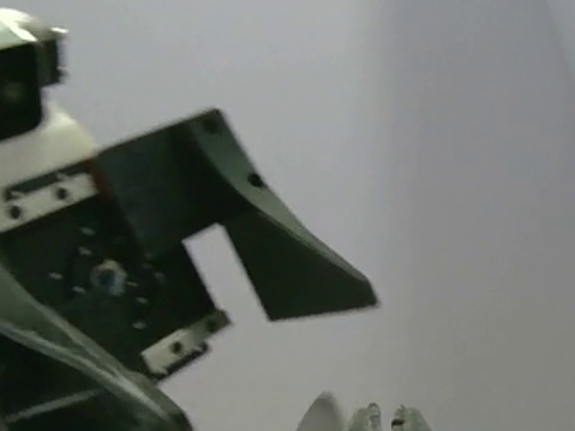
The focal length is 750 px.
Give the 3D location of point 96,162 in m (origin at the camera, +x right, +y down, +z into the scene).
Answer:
(-0.076, -0.021, 0.322)

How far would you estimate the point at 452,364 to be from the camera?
839 millimetres

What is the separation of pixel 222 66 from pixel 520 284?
1.408ft

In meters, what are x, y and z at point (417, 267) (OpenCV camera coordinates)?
(0.152, 0.059, 0.848)

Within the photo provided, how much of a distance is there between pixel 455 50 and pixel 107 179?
672 mm

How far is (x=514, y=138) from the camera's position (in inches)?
35.80

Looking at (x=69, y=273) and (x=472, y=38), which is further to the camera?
(x=472, y=38)

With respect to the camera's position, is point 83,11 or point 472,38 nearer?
point 83,11

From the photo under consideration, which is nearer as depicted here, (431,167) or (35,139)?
(35,139)

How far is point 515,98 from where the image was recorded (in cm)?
91.8

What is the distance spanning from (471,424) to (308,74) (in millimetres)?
441

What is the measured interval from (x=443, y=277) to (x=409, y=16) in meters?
0.31

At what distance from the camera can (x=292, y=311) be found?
0.32 metres

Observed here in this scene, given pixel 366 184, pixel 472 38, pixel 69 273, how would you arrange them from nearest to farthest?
pixel 69 273, pixel 366 184, pixel 472 38

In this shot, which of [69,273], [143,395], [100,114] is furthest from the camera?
[100,114]

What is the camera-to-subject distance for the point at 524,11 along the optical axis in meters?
0.94

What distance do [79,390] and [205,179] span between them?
0.366 feet

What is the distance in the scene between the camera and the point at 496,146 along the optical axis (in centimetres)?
90.0

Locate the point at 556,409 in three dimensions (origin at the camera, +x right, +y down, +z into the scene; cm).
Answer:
(33.0, 23.8, 86.5)

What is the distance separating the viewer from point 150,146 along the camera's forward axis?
0.34m

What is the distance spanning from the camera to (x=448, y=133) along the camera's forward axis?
0.89 metres

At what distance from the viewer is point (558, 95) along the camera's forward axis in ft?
3.07

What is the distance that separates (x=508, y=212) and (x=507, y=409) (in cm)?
24.0
